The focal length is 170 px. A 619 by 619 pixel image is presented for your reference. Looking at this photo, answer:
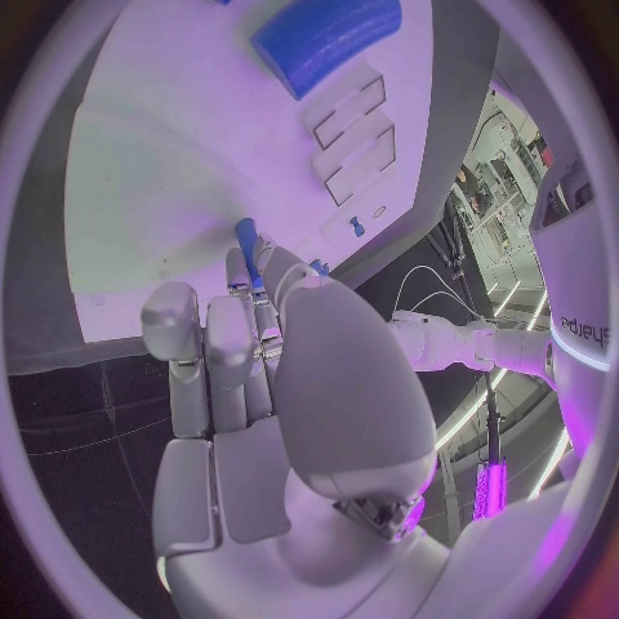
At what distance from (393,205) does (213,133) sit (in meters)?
0.266

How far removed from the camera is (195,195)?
93 millimetres

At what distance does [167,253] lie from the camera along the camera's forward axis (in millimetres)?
114

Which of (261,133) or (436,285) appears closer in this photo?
(261,133)

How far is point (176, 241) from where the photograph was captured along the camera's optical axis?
0.366ft

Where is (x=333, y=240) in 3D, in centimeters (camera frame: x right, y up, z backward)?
(4.4, 8.0, -24.3)

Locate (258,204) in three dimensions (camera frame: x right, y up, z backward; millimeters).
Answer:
(-37, 70, -131)

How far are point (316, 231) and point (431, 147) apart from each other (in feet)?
0.604

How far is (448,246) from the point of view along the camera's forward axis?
23.57 inches

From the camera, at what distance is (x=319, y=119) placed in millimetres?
84

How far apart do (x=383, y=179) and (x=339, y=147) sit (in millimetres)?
103

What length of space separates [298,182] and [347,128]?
0.178 ft

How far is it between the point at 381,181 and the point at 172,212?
0.687 ft

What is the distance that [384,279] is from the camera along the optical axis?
2.360ft

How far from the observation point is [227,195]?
108 mm

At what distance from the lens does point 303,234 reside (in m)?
0.198

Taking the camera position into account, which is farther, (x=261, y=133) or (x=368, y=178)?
(x=368, y=178)

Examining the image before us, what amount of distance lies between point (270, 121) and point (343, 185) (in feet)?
0.241

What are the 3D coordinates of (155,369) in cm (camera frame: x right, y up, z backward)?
(-61.6, -20.2, -54.9)

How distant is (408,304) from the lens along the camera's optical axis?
27.75 inches

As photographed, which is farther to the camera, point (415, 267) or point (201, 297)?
point (415, 267)

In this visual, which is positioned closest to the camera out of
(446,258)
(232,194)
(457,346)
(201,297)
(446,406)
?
(232,194)

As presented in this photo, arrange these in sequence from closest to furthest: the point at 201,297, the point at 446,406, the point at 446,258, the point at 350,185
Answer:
the point at 350,185 < the point at 201,297 < the point at 446,258 < the point at 446,406
